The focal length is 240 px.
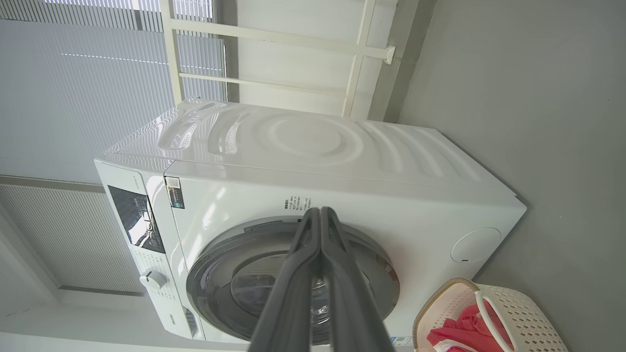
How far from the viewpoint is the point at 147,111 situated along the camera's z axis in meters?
1.246

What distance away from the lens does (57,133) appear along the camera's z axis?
4.162 ft

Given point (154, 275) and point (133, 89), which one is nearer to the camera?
point (154, 275)

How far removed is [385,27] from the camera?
45.50 inches

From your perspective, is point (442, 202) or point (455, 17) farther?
point (455, 17)

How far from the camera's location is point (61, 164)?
53.70 inches

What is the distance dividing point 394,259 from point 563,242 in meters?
0.303

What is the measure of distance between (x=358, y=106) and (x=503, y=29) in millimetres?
800

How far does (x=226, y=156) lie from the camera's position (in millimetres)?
484

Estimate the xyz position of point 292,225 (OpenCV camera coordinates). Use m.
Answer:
(-0.034, 0.056, 0.437)

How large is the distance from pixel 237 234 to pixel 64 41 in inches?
55.69

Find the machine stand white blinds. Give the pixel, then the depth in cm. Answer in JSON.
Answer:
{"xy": [74, 97], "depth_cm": 118.3}

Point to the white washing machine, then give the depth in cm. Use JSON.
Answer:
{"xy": [303, 162], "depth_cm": 50.3}

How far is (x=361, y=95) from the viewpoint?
131.1 cm

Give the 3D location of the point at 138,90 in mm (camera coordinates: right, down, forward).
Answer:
(-873, -528, 1193)

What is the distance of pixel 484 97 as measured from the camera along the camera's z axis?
2.094 ft

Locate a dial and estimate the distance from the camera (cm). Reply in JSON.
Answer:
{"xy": [152, 280], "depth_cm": 53.9}

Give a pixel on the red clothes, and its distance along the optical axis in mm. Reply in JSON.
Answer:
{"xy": [465, 329], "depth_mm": 474}

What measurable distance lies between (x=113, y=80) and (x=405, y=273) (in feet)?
5.048

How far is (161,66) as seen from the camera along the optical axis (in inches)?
44.94

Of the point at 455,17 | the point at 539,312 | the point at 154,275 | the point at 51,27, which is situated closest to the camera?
the point at 539,312

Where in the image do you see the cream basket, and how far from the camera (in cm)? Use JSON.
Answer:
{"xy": [528, 308], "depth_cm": 41.0}
